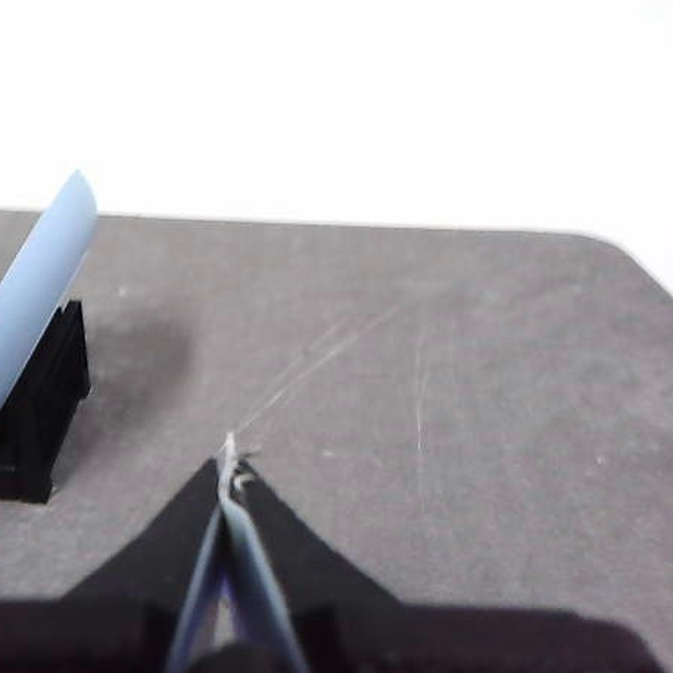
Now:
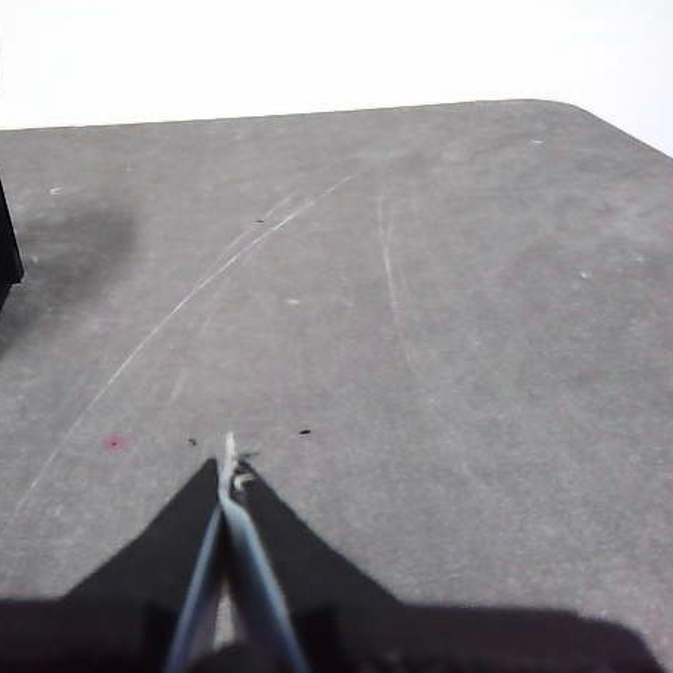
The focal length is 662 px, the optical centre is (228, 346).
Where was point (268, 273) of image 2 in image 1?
[308, 417]
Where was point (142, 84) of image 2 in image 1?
[210, 186]
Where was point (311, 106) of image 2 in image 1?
[365, 220]
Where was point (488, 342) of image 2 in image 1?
[501, 527]
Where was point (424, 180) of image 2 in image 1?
[463, 323]
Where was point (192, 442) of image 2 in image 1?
hidden
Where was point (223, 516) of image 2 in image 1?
on the gripper
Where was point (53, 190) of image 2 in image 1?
[121, 292]
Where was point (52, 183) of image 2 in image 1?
[120, 283]
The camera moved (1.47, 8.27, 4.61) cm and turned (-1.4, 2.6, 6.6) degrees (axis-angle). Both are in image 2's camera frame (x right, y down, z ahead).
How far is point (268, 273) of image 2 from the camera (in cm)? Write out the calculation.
Match in image 1: (308, 417)
Lens distortion: small
Corrected for the turn = (308, 417) rotated by (1.4, -2.6, -6.6) degrees = (284, 393)
Shift in y = 393 - 273 = 120 px
Pixels from centre = 393 - 346 = 47 px
Depth = (focal length × move down - pixels from centre × move ahead) / shift = (662 × 8.27 - 47 × 4.61) / 120 = (5474.74 - 216.67) / 120 = 5258.07 / 120 = 43.8 cm
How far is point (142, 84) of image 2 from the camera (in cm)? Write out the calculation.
Match in image 1: (210, 186)
Lens distortion: small
Corrected for the turn = (210, 186) rotated by (1.4, -2.6, -6.6) degrees = (160, 173)
Shift in y = 173 - 84 = 89 px
Pixels from centre = 173 - 346 = -173 px
Depth = (focal length × move down - pixels from centre × move ahead) / shift = (662 × 8.27 - (-173) × 4.61) / 89 = (5474.74 - (-797.53)) / 89 = 6272.27 / 89 = 70.5 cm
